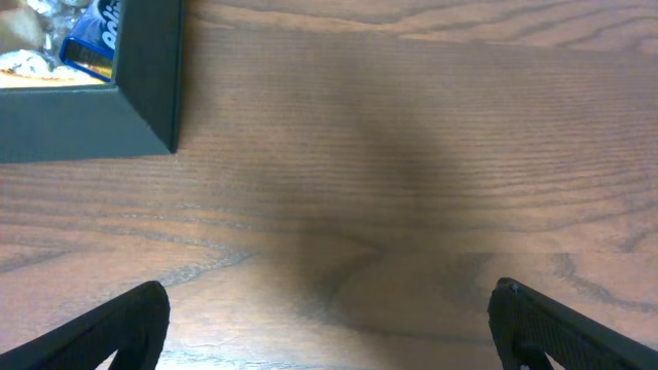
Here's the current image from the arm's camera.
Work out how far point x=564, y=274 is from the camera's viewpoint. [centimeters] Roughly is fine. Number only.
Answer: 23
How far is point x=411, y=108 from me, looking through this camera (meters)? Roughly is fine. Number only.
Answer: 0.26
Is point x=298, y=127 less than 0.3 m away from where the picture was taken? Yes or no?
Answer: Yes.
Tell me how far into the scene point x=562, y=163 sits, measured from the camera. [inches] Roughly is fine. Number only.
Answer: 10
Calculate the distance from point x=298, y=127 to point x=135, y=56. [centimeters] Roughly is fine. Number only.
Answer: 11
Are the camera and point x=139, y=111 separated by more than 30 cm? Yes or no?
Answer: No.
